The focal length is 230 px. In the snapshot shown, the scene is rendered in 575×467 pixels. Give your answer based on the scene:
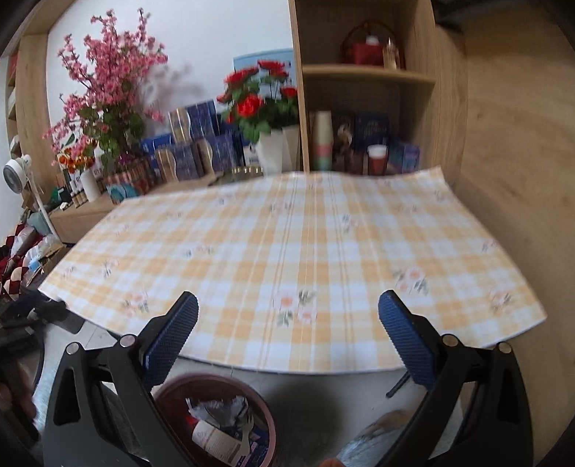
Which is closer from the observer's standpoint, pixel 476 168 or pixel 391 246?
pixel 391 246

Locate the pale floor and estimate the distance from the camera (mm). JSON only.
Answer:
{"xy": [326, 400], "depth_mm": 560}

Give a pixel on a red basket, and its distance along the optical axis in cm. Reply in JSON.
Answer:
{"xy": [368, 51], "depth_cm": 57.2}

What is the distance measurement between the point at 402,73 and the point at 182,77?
97.8cm

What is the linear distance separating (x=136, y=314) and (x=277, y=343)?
24.5 centimetres

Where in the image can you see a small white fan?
[15, 172]

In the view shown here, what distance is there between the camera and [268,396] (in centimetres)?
58.8

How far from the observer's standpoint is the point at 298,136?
685 mm

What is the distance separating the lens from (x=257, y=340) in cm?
26.6

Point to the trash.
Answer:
(223, 433)

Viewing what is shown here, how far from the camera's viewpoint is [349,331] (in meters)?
0.264

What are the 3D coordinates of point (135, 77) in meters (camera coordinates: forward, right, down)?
(0.757, -0.794, -0.809)

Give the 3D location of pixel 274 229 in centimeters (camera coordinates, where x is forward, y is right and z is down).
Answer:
(47.7, -2.7, -0.9)

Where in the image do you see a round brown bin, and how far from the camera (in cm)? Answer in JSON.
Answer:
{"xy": [269, 418], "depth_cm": 28.3}

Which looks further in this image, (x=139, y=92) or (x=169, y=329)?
(x=139, y=92)

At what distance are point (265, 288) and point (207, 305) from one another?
0.313 feet

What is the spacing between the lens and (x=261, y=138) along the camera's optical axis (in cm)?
65.3

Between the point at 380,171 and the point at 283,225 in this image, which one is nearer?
the point at 283,225

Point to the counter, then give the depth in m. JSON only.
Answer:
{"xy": [307, 260], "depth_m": 0.386}

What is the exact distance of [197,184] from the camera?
865 millimetres

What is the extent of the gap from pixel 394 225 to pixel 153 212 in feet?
2.206

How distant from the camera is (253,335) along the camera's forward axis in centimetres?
27.3

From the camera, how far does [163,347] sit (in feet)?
0.231
